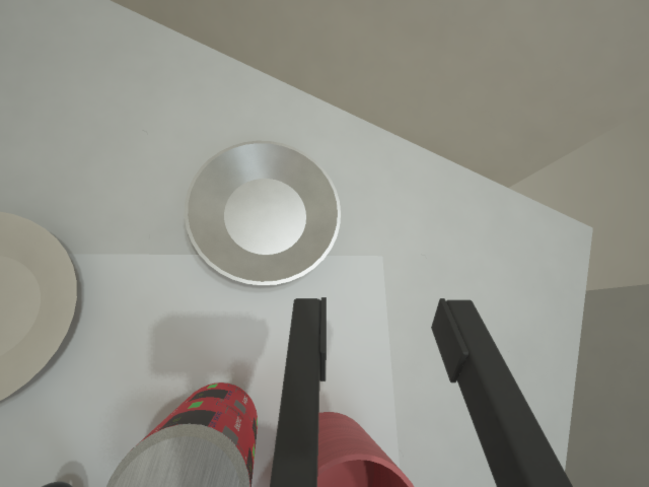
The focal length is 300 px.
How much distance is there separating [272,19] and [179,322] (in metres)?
0.469

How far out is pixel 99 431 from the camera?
0.785 feet

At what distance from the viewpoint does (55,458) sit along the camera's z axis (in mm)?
230

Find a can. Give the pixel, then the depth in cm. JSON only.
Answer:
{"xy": [197, 443], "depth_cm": 14.6}

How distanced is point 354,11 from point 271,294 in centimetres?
39.9

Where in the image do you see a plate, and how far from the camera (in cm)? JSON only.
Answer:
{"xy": [262, 212], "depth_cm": 30.3}

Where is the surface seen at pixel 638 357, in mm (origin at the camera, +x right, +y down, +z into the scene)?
(450, 164, 437)

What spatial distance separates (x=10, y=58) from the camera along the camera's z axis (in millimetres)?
303

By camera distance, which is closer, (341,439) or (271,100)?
(341,439)

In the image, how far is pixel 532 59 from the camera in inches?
15.29

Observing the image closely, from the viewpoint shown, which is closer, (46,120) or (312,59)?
(46,120)

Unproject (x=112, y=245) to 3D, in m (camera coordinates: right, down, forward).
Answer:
(-0.193, 0.001, 0.276)

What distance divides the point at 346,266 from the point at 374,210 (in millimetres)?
71

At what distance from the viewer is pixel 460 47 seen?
40.8cm

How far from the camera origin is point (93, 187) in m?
0.286

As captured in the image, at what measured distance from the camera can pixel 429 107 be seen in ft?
1.681

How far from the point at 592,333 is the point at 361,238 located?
0.480 meters

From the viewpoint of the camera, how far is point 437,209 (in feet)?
1.137
